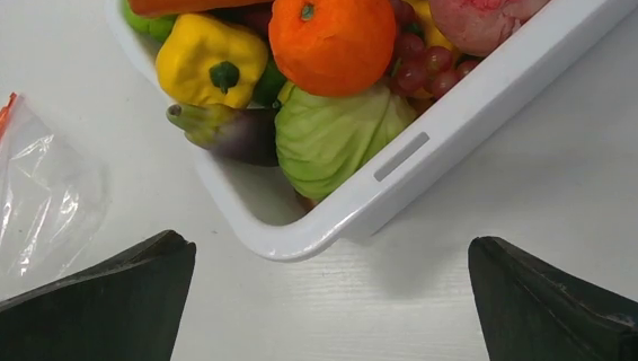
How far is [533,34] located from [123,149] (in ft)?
1.525

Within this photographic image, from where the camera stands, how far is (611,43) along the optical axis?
1.243 ft

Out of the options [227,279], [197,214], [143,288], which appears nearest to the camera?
[143,288]

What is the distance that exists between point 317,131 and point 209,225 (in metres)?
0.230

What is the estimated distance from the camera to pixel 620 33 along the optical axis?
37.8cm

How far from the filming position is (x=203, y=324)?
0.464 metres

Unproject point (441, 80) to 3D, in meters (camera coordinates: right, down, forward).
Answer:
(0.074, -0.060, 0.290)

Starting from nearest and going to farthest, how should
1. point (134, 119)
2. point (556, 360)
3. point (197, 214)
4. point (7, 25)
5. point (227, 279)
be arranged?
point (556, 360), point (227, 279), point (197, 214), point (134, 119), point (7, 25)

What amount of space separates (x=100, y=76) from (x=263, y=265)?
0.350 meters

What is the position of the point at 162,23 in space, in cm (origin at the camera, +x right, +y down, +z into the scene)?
(-12.6, -12.7, 39.7)

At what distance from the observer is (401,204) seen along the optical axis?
0.383 m

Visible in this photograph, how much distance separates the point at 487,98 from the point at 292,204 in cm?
16.7

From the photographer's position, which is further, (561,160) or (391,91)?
(561,160)

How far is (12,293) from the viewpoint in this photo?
57.9cm

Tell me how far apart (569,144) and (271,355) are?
1.000 feet

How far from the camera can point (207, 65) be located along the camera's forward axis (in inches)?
13.38

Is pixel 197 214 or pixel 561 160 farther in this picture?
pixel 197 214

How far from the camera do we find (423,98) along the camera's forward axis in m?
0.316

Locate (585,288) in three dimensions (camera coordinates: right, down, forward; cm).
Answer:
(5.5, 2.2, 9.7)

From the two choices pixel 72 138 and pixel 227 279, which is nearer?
pixel 227 279

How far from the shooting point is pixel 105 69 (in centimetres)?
62.3

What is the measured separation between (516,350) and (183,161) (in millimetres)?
464

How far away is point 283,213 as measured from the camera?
13.26 inches
